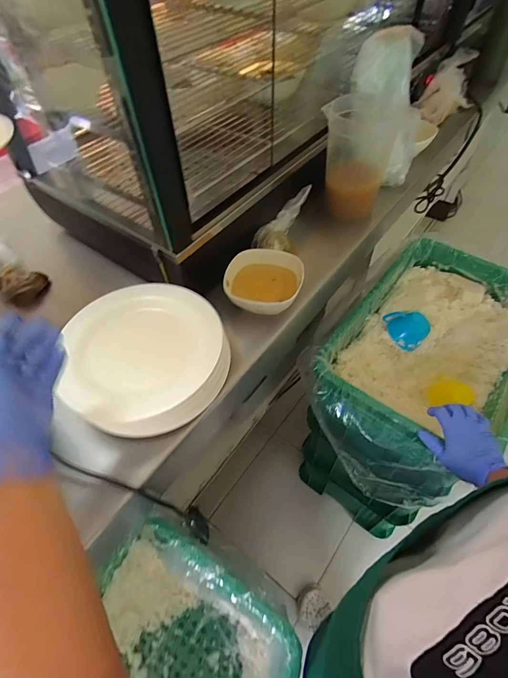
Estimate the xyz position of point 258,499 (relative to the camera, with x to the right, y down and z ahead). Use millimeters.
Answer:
(15, 609, 1377)

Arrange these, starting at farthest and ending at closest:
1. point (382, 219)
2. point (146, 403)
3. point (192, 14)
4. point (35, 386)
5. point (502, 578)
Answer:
point (382, 219) > point (192, 14) > point (146, 403) > point (35, 386) > point (502, 578)

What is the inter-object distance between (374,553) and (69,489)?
122.6cm

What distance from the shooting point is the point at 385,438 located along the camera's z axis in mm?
662

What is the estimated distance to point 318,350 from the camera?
2.479 ft

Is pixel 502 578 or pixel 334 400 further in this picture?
pixel 334 400

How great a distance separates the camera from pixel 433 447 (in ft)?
1.998

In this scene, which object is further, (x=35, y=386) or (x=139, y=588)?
(x=139, y=588)

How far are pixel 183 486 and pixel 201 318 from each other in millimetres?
524

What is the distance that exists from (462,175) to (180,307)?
1.945 m

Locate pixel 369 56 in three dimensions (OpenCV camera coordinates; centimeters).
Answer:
(21.8, -53.7, 69.1)

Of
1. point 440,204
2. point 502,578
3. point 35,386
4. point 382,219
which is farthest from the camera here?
point 440,204

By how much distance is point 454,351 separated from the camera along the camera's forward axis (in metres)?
0.879

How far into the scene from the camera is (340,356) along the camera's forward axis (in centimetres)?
82.8

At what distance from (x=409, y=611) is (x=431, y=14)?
5.700 ft

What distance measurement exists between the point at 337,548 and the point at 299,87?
1447 mm

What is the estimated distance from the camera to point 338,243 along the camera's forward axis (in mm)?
863

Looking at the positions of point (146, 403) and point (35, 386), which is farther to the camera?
point (146, 403)

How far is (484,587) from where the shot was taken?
20.5 centimetres

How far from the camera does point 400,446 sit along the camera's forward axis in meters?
0.652

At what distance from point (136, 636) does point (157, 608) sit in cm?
6.1

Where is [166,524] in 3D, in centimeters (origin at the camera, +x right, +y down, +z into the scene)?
(-14.0, 29.6, 57.9)

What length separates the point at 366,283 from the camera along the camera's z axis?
1.125 m
